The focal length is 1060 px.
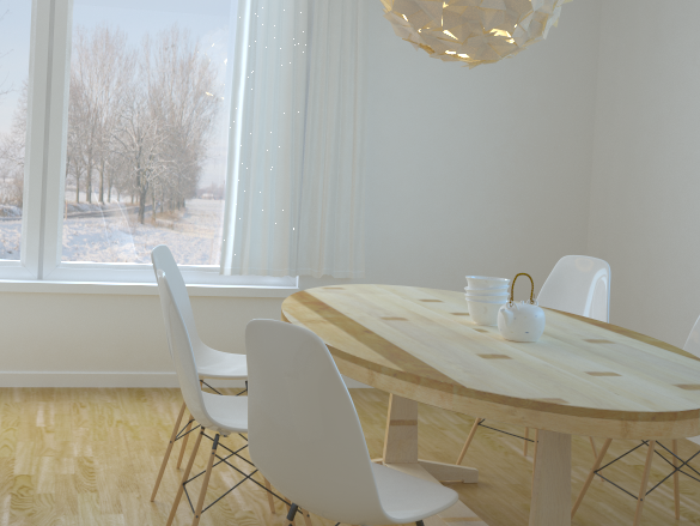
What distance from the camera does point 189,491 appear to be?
3973 millimetres

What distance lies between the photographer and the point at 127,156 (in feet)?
18.1

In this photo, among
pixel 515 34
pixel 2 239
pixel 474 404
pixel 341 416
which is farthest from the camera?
pixel 2 239

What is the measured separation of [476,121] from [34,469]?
122 inches

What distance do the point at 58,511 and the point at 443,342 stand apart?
1.49 meters

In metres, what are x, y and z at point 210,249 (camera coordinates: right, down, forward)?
(-0.76, -0.07, 5.70)

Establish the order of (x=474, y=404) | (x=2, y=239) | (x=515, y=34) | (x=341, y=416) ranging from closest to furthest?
(x=341, y=416)
(x=474, y=404)
(x=515, y=34)
(x=2, y=239)

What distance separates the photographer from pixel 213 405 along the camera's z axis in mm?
3384

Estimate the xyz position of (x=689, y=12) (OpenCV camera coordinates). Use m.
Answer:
(1.68, -1.24, 5.25)

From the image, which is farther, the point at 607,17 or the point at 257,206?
the point at 607,17

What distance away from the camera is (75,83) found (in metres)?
5.40

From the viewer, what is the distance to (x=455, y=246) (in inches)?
236

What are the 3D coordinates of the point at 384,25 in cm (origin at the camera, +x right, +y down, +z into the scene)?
(19, -129, 573)

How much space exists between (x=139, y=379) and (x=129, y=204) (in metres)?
0.92

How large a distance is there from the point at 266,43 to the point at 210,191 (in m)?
0.85

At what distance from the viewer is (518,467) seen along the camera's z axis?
4.59 metres

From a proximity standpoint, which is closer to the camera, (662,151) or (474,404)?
(474,404)

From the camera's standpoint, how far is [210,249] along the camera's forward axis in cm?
570

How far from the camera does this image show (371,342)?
3.18 metres

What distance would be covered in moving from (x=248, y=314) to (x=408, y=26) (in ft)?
8.67

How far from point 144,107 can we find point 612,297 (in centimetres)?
275

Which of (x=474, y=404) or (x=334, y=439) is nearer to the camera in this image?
(x=334, y=439)

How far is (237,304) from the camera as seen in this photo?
18.6 feet
